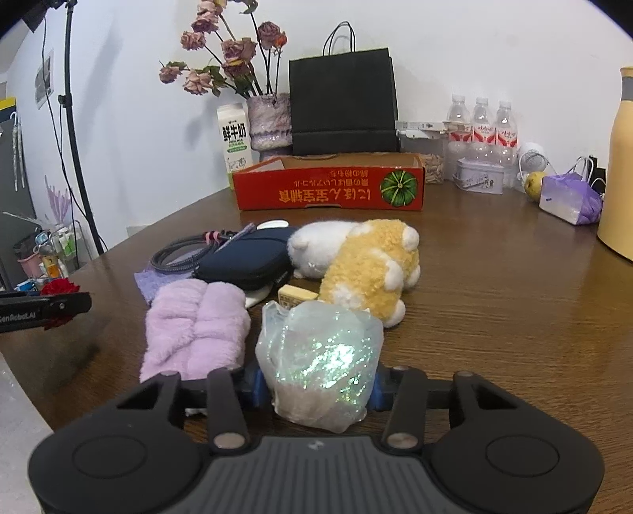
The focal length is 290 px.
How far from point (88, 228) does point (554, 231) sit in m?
2.008

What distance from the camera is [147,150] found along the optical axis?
944mm

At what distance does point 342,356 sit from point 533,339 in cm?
16.6

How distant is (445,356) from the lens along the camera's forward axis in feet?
0.580

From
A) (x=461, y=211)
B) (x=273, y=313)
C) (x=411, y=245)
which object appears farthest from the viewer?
(x=461, y=211)

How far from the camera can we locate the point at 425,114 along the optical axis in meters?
0.616

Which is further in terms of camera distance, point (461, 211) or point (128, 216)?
point (128, 216)

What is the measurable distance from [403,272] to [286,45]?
0.791 meters

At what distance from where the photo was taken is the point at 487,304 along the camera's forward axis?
21.8cm

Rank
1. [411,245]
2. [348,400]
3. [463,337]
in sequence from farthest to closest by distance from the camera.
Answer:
[411,245] > [463,337] > [348,400]

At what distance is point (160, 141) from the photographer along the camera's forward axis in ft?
2.978

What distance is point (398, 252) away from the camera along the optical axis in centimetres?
20.6

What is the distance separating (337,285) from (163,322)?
0.108 m

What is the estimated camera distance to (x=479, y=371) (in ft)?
0.526

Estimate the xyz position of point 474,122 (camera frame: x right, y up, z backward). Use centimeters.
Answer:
(38.7, 39.9, -56.4)

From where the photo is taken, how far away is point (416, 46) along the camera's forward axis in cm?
52.2

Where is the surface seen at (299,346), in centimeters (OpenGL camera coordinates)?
(-0.7, -2.3, -11.1)

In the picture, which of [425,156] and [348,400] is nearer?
[348,400]

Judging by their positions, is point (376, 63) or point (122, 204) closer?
point (376, 63)

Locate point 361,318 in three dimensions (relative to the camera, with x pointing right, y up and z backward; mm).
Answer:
(19, -14, -124)

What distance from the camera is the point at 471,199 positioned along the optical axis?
0.496 metres

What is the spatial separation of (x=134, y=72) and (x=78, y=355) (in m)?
1.193

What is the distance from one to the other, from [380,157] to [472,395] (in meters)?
0.625
